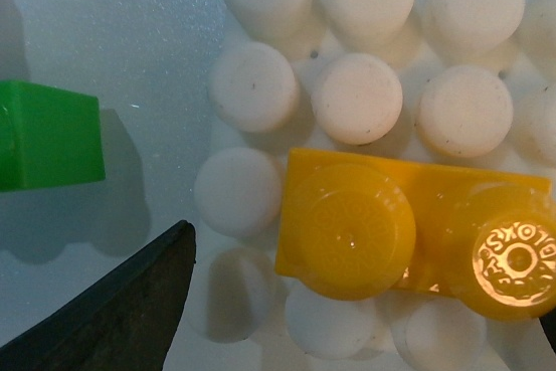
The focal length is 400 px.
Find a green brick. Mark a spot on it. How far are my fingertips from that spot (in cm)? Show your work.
Where the fingertips would meet: at (356, 237), depth ≈ 10.2 cm
Green brick: at (46, 134), depth ≈ 11.9 cm
Ahead = object depth - fingertip depth = 11.9 - 10.2 = 1.7 cm
Right of the fingertips ≈ -9.1 cm
Down from the fingertips ≈ -2.7 cm
Total distance = √(ahead² + right² + down²) = √(1.7² + (-9.1)² + (-2.7)²) = 9.6 cm
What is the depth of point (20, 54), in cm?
15.3
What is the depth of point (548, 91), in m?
0.101
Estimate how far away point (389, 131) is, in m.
0.111
